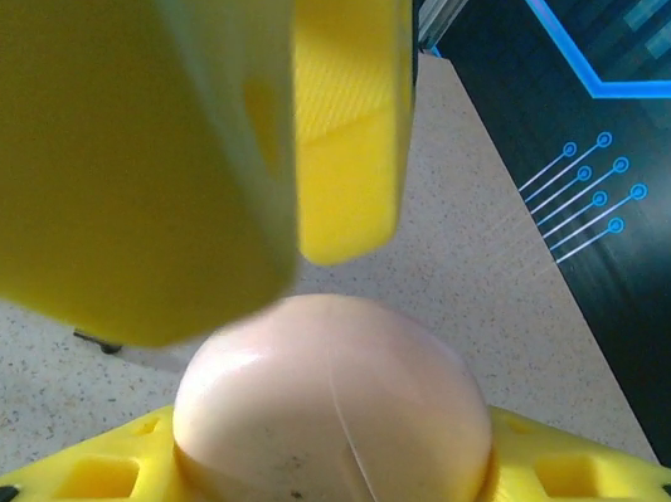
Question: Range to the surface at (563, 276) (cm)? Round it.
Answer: Approx. 61 cm.

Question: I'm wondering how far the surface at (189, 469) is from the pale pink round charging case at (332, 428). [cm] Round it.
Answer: Approx. 3 cm.

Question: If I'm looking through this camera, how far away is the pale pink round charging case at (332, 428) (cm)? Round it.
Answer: Approx. 6 cm.

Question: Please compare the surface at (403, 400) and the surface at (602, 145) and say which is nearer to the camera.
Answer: The surface at (403, 400).

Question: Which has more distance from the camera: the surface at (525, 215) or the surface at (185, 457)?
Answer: The surface at (525, 215).

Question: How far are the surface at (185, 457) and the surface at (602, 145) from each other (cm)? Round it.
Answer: Approx. 62 cm.

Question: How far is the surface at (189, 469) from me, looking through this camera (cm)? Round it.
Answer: Approx. 7 cm.

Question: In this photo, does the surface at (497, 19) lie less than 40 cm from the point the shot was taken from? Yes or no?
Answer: No.

